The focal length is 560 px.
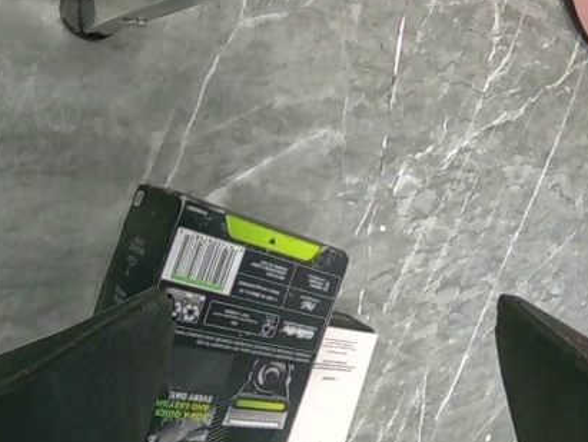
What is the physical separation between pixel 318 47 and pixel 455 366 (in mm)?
270

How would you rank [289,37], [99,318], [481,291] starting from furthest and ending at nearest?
[481,291], [289,37], [99,318]

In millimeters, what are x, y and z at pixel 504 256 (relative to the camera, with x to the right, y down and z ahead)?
(174, 30, 449)

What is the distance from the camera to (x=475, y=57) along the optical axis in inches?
15.51

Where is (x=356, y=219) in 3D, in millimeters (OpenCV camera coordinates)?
(41, -1, 358)

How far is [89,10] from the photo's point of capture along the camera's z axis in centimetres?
24.1

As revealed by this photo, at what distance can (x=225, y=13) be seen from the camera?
291 mm

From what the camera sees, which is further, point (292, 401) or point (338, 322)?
point (338, 322)

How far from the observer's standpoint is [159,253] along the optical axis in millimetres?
238

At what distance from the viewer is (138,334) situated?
0.13 metres

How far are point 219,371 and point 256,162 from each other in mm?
116

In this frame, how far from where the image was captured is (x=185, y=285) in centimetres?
24.2

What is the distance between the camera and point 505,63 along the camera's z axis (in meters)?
0.41

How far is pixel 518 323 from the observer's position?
122mm

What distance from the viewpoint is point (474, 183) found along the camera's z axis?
414 millimetres

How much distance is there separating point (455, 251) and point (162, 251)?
0.822ft

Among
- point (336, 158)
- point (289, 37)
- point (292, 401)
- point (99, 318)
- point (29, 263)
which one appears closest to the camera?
point (99, 318)

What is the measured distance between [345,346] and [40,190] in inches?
6.96

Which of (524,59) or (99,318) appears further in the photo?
(524,59)

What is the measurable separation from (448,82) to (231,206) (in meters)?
0.18

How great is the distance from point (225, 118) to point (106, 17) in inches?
3.33

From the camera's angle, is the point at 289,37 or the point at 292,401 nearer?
the point at 292,401

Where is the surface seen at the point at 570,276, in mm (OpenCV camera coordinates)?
(265, 53, 511)
